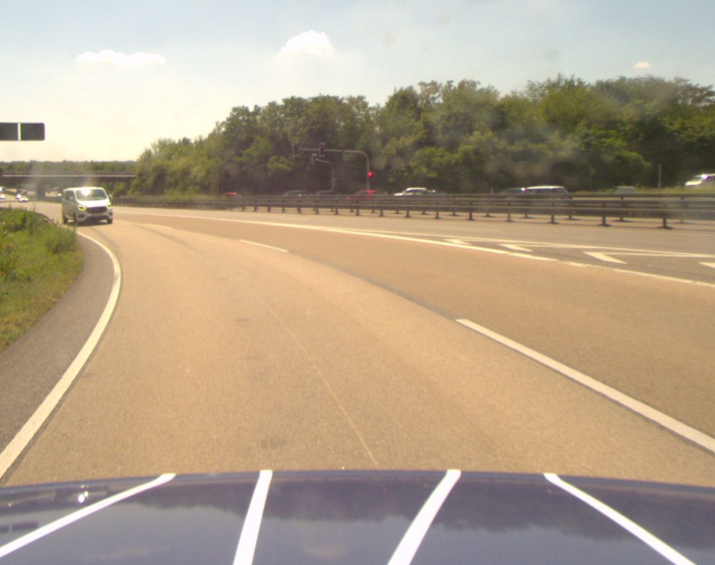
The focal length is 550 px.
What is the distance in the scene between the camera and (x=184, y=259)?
13.8 metres

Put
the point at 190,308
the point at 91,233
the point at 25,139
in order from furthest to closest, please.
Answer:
the point at 25,139, the point at 91,233, the point at 190,308

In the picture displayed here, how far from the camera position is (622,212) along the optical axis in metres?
21.3

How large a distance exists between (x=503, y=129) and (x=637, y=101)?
16.8 m

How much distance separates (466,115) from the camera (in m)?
76.9

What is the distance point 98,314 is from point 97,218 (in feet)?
72.2

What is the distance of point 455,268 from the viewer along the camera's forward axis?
10.8 m

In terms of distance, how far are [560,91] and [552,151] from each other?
12.4 metres

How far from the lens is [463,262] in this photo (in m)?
11.5

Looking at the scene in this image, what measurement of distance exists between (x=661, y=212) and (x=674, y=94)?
246ft

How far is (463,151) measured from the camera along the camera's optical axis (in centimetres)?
7352

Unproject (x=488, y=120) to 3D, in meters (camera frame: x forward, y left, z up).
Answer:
(78.19, -17.59, 22.57)

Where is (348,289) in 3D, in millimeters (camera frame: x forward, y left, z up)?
(8728, 218, -77)

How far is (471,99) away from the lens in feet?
260

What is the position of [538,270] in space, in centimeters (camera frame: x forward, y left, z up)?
(1039, -302, 28)

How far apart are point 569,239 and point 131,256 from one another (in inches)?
484

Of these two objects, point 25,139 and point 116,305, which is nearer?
point 116,305

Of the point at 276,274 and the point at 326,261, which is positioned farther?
the point at 326,261

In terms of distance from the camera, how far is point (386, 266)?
434 inches

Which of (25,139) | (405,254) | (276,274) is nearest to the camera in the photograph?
(276,274)

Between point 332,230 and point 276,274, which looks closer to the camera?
point 276,274

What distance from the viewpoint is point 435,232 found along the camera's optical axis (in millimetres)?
18658

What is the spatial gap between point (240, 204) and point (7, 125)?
19.0 meters
